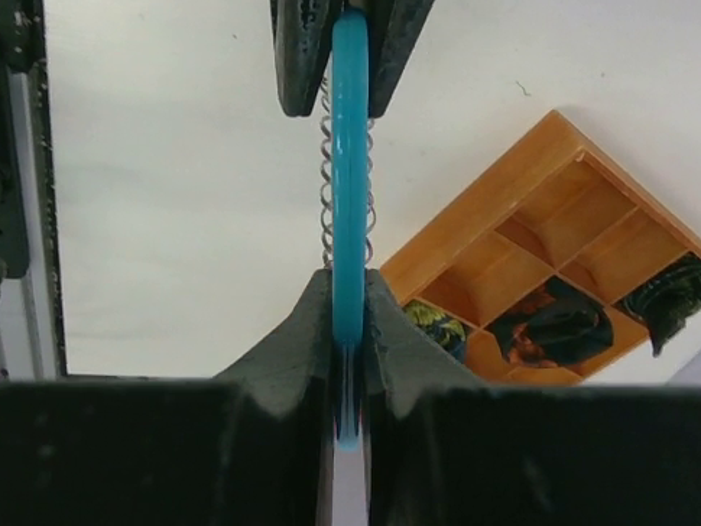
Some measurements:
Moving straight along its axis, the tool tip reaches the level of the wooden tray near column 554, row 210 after 22 centimeters.
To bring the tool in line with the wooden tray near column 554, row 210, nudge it right.
